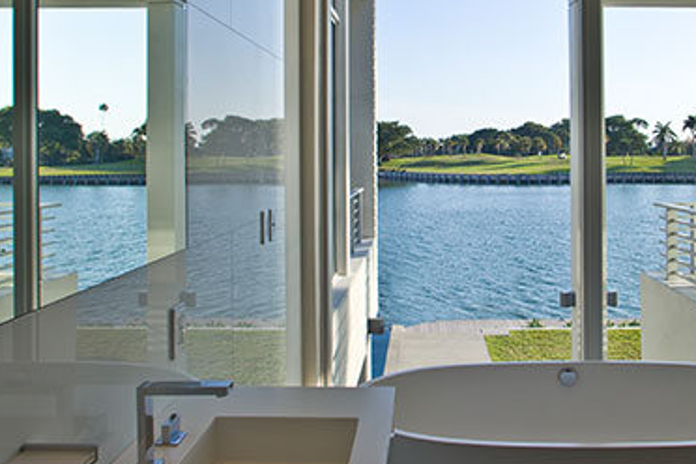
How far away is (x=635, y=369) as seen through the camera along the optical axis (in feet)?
11.0

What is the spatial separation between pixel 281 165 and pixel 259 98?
48cm

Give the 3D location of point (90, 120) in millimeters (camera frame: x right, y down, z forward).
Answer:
(-465, -208, 1489)

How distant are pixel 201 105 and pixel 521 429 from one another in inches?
82.4

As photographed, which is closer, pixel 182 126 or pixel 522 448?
pixel 182 126

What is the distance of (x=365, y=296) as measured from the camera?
13.3 ft

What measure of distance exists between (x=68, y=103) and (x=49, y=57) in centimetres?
10

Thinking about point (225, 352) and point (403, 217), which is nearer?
point (225, 352)

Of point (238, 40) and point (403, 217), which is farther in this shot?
point (403, 217)

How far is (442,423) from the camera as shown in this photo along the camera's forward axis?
3404 millimetres

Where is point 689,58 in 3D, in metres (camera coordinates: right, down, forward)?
(1.72, -0.87, 3.63)

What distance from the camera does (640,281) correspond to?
378 cm

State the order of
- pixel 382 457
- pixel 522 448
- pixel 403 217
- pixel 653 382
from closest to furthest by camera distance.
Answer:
1. pixel 382 457
2. pixel 522 448
3. pixel 653 382
4. pixel 403 217

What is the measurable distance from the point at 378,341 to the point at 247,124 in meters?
1.75

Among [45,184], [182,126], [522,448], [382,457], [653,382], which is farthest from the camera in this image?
[653,382]

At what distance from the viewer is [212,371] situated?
2.38m

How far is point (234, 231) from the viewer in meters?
2.57

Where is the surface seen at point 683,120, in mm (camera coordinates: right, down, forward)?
(1698, -560, 3669)

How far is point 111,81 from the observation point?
1.57 m

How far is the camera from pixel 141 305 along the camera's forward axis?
1.82 meters

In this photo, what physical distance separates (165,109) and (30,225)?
0.67m

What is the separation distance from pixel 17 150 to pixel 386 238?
284 cm

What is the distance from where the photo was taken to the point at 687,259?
12.3 feet
